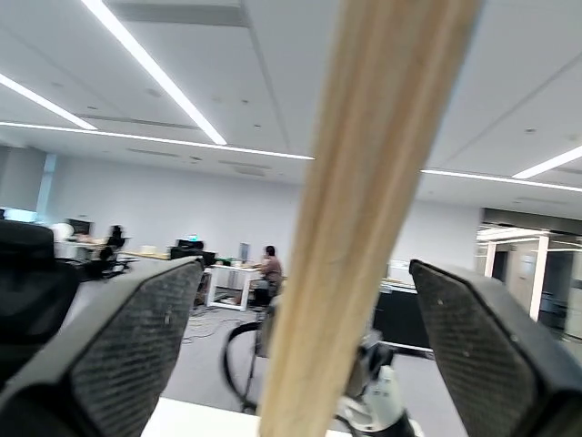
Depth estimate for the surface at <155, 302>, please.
6.8 cm
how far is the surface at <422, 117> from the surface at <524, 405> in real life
8.9 cm
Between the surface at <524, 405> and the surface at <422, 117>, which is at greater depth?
the surface at <422, 117>
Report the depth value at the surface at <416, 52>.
9.4 cm
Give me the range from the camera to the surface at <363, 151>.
10.3 cm
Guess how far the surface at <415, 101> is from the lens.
9.8 cm
